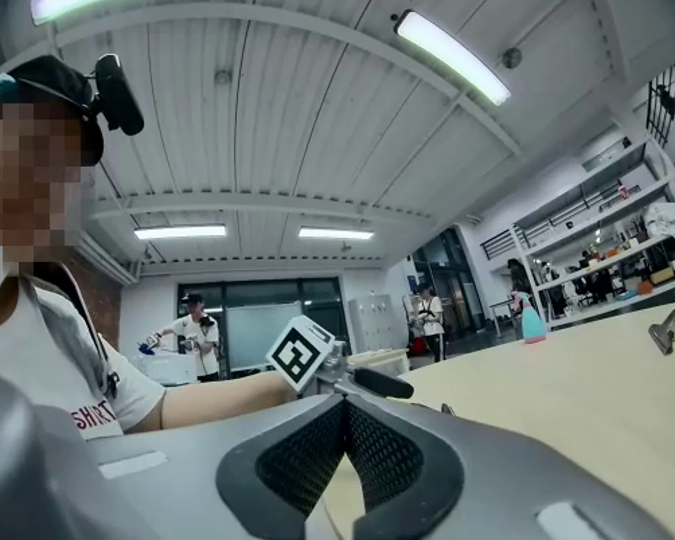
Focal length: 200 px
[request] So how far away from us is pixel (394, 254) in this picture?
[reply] 5.20 metres
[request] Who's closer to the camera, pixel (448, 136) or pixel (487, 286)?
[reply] Pixel (448, 136)
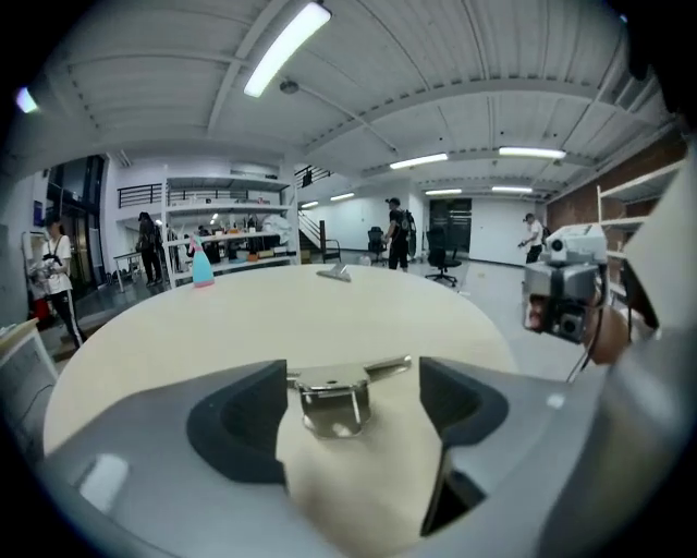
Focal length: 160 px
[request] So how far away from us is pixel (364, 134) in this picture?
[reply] 2.52 metres
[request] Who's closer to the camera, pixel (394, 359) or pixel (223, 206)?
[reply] Pixel (394, 359)
